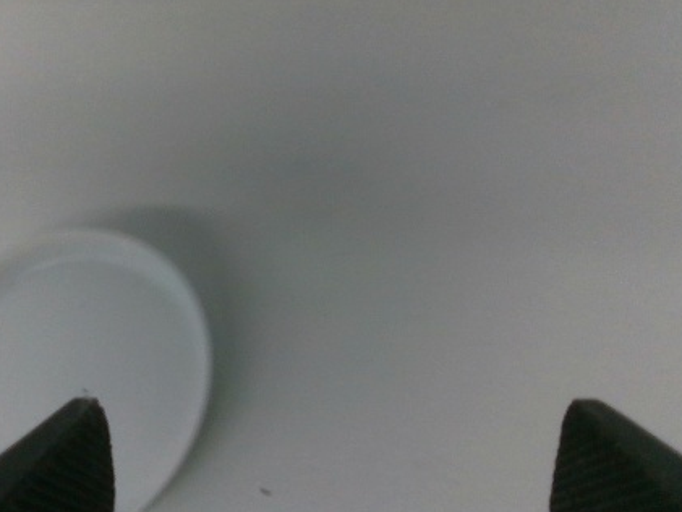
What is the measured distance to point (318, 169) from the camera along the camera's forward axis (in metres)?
0.475

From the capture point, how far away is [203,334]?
1.396 ft

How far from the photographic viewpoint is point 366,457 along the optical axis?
0.394m

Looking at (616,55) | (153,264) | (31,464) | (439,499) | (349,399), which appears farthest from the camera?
(616,55)

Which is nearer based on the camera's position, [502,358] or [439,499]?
[439,499]

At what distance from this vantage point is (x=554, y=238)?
437mm

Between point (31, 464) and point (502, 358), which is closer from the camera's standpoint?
point (31, 464)

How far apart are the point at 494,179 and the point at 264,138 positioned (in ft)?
0.495

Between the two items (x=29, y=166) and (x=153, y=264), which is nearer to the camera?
(x=153, y=264)

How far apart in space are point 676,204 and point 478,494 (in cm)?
20.2

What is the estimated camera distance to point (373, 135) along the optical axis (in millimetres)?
480

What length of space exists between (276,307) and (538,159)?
18.3 centimetres

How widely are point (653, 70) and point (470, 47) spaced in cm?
11.2

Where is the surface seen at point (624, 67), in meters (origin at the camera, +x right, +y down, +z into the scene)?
(0.176, -0.118, 0.478)

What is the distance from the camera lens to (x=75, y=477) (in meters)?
0.100

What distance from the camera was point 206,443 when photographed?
1.317ft

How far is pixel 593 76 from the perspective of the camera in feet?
1.568

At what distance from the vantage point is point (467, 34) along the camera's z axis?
1.647 ft

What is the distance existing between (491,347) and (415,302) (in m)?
0.049

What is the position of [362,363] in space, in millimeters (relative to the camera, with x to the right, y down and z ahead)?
(12, 61, 417)

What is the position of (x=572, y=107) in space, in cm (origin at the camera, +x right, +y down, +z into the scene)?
(14.3, -9.2, 47.1)

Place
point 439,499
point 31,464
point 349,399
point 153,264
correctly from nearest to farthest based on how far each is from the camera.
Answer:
point 31,464 < point 439,499 < point 349,399 < point 153,264

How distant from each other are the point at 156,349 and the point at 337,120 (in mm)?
190
